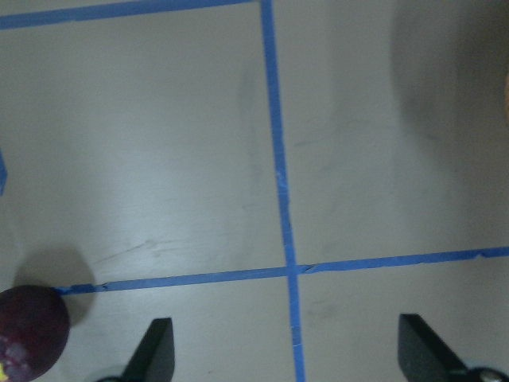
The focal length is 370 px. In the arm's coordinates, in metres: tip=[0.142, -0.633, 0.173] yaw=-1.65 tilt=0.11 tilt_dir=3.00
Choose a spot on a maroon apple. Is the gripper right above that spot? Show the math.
Maroon apple: pixel (34, 316)
Where the gripper would land: (270, 211)
Offset right in the image ≈ -0.203 m
Offset up in the image ≈ -0.077 m
Image right, in the arm's axes = (cos(yaw), sin(yaw)) = (cos(-1.65), sin(-1.65)) = (-0.079, -0.997)
Image up, in the arm's axes = (-sin(yaw), cos(yaw)) = (0.997, -0.079)
Move = offset right × image right + offset up × image up = -0.203 × (-0.079, -0.997) + (-0.077) × (0.997, -0.079) = (-0.061, 0.208) m
Target = tip + move = (0.142, -0.633) + (-0.061, 0.208) = (0.081, -0.425) m
Length of the move = √((-0.061)² + 0.208²) = 0.217 m
Lined up (within 0.02 m)? 0.217 ≥ 0.02, so no
